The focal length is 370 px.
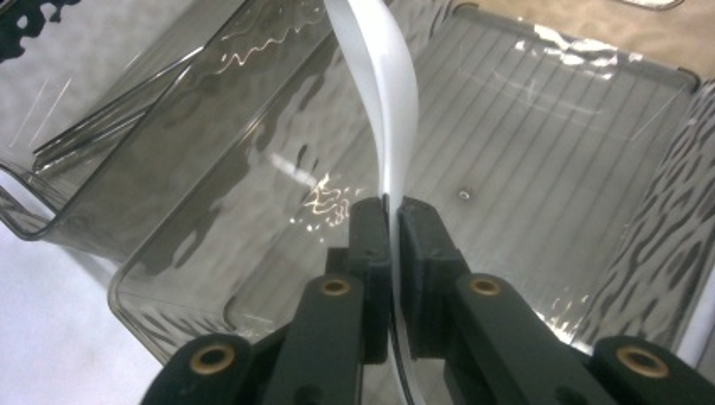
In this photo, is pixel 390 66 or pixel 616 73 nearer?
pixel 390 66

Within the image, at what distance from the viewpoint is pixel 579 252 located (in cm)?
17.6

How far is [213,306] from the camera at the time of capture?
0.189 metres

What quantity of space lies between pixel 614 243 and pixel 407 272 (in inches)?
5.73

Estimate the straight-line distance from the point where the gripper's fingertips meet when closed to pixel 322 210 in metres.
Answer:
0.101

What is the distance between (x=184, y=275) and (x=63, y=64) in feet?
0.667

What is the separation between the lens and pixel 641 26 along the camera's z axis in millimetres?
201

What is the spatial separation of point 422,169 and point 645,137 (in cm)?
11.8

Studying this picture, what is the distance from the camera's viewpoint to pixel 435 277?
0.243 feet

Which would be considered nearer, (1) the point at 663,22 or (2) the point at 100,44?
(1) the point at 663,22

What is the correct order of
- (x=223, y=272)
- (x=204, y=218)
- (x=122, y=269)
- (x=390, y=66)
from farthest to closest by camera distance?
(x=223, y=272) → (x=204, y=218) → (x=122, y=269) → (x=390, y=66)

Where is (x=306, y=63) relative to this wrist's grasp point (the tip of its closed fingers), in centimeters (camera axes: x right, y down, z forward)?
(-3.1, -6.7, 4.7)

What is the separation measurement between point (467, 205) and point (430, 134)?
0.161ft

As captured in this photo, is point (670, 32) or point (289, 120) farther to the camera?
point (670, 32)

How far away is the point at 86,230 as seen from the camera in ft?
0.511

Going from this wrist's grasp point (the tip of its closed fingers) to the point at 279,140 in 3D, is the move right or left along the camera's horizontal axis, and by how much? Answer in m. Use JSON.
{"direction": "left", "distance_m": 0.044}

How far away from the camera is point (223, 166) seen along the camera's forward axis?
0.478 ft

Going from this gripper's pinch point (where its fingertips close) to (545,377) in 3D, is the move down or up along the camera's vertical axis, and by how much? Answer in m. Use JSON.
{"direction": "down", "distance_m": 0.017}

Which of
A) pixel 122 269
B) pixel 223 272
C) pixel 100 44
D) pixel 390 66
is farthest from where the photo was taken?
pixel 100 44

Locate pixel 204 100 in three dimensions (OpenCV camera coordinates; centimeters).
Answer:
(-7.4, -5.0, 17.7)

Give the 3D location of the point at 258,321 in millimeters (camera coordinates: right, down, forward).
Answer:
(-51, 62, 191)

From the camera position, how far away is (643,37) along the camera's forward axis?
20.4 centimetres

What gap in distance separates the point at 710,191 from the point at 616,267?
0.056 meters

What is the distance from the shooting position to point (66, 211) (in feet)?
0.480

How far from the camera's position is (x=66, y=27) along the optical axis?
24.4 centimetres

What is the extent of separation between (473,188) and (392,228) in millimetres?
121

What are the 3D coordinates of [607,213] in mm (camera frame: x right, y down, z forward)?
(125, 5, 181)
